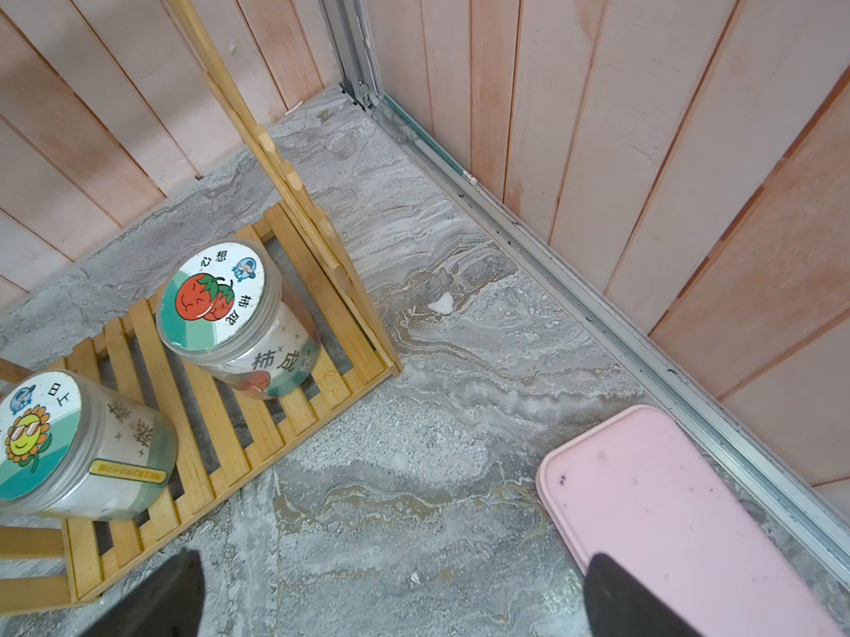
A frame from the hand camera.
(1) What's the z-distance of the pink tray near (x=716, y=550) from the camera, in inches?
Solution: about 8.7 in
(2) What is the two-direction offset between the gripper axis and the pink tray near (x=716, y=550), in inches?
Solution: 6.9 in to the right and 4.2 in down
